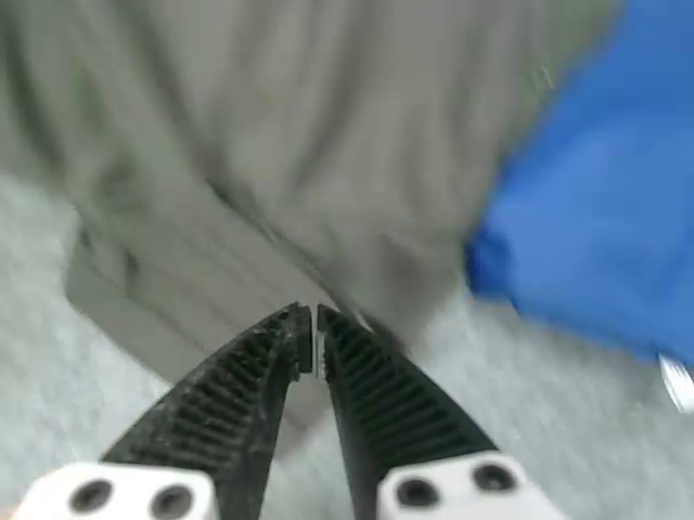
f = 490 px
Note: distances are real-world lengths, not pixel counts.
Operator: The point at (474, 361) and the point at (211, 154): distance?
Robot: 137 millimetres.
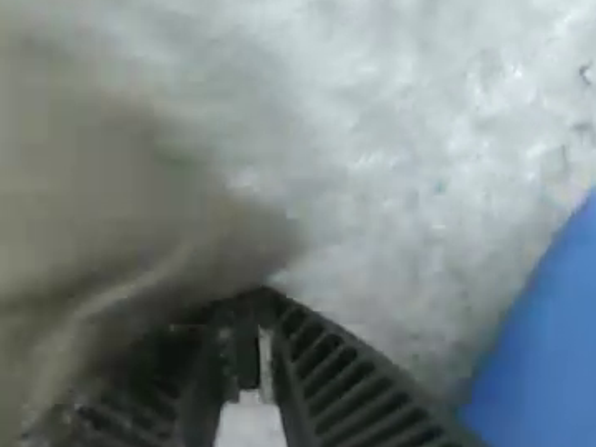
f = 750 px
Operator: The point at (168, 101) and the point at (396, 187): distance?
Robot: 37 millimetres.
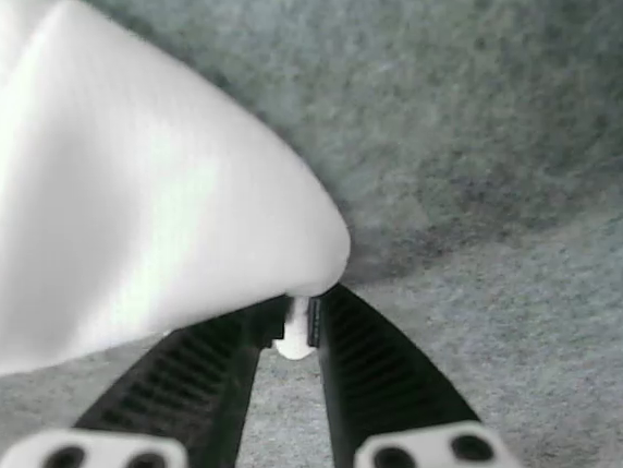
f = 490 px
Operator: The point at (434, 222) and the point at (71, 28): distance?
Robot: 76 millimetres.
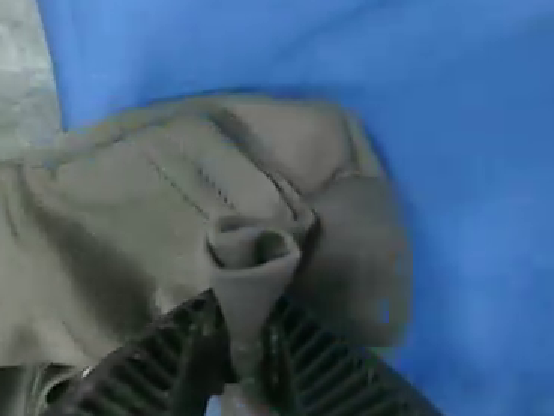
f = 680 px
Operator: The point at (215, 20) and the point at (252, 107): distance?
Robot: 22 millimetres.
